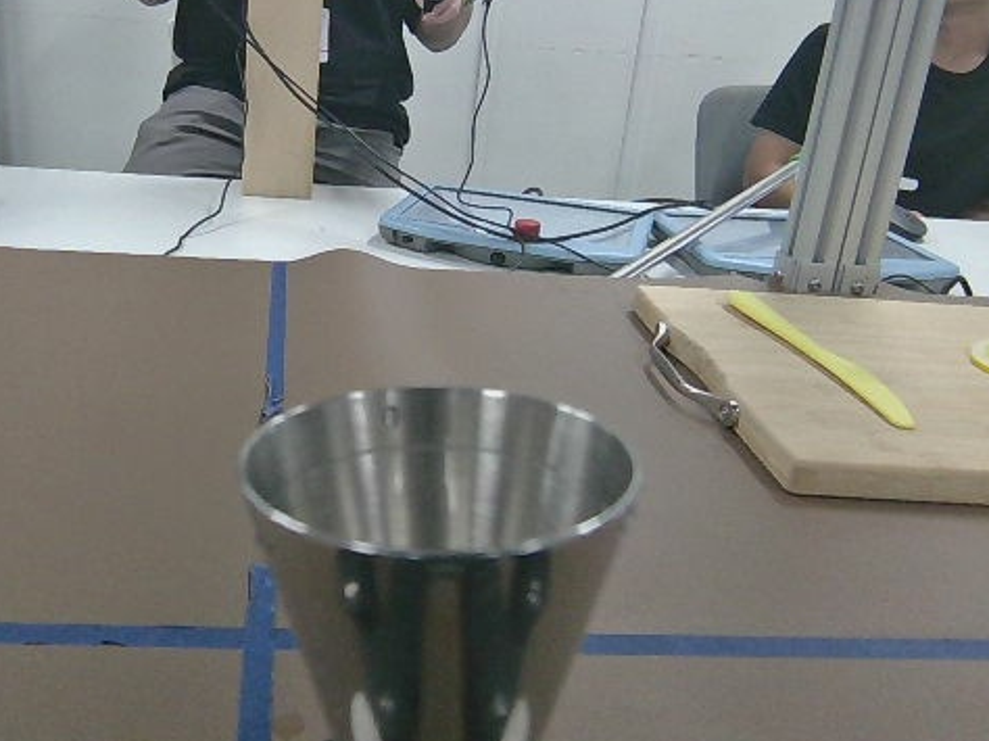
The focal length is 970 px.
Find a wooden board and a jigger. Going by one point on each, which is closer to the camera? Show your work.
Wooden board: at (810, 433), depth ≈ 45.0 cm
Jigger: at (449, 616), depth ≈ 18.8 cm
Comparison: 18.8 < 45.0
Closer: jigger
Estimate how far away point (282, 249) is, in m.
1.074
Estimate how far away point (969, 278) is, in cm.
115.3
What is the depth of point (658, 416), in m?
0.498
